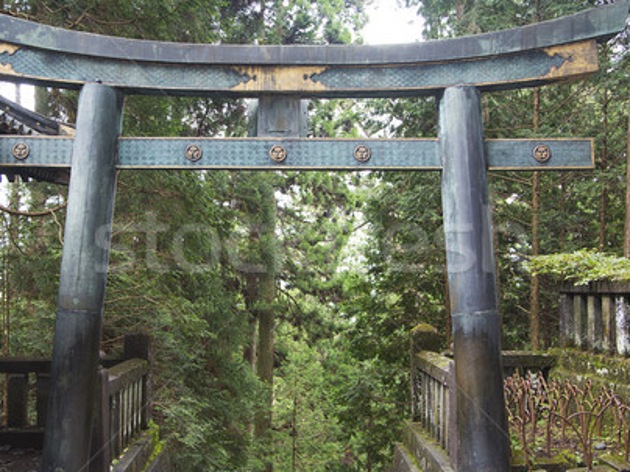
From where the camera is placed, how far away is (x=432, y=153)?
4801mm

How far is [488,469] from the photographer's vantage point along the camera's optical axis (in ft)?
13.6

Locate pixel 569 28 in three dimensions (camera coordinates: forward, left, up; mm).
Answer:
(4620, -1832, 1490)

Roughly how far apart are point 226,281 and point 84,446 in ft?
33.5

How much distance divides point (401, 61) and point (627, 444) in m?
3.31

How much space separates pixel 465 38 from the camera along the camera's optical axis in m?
4.69

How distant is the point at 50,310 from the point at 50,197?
363 cm

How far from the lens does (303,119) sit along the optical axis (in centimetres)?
503

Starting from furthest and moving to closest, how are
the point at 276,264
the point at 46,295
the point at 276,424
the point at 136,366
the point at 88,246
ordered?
1. the point at 276,424
2. the point at 276,264
3. the point at 46,295
4. the point at 136,366
5. the point at 88,246

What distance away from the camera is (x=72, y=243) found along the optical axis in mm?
4460

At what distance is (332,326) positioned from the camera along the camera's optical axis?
57.6 ft

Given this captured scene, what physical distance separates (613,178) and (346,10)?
11575mm

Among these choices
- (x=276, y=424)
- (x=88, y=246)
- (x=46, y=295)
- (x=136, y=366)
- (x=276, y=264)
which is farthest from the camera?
(x=276, y=424)

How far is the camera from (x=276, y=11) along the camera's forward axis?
1651cm

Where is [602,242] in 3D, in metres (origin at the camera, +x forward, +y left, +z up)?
(11.44, -5.13, -0.11)

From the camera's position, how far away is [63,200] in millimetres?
10312

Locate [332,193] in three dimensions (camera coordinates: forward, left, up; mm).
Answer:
(18093, -506, 1189)

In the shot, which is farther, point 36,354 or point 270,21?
point 270,21

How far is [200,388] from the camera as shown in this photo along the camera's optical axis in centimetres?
1170

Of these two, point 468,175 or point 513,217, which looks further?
point 513,217

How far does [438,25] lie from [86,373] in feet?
39.5

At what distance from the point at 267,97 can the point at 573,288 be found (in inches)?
158

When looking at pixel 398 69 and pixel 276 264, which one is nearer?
pixel 398 69
